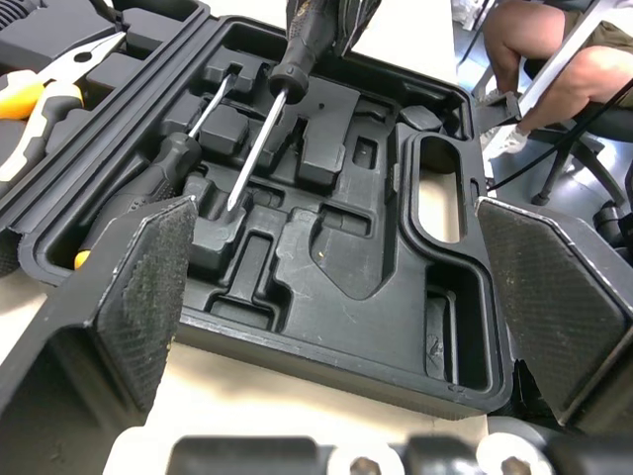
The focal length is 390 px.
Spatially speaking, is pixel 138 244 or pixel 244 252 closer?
pixel 138 244

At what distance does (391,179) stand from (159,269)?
164 mm

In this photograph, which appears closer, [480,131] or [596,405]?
[596,405]

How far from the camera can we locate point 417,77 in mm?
272

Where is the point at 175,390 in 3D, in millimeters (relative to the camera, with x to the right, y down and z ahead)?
(-53, 58, 148)

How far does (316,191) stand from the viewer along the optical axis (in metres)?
0.21

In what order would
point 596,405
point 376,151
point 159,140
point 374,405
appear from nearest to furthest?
point 596,405 < point 374,405 < point 159,140 < point 376,151

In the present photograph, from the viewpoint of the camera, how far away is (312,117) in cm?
23.0

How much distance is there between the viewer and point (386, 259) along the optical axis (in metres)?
0.19

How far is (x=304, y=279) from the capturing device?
16.4cm

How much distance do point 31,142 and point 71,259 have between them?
0.06 meters

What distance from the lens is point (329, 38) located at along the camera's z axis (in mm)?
208

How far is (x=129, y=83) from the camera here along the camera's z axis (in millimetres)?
201

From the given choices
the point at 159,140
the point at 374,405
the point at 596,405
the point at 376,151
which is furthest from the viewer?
the point at 376,151

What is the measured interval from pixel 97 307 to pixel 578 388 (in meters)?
0.08

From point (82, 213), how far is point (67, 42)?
132 mm

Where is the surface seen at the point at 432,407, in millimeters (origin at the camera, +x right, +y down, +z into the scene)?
(45, 65, 148)

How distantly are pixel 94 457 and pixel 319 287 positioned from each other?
4.34 inches

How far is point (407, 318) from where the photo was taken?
0.16 metres

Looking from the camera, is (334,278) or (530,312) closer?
(530,312)

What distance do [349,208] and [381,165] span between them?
0.04 meters

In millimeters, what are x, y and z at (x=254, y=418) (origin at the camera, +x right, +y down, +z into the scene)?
(-23, 69, 148)

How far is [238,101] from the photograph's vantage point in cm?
24.5
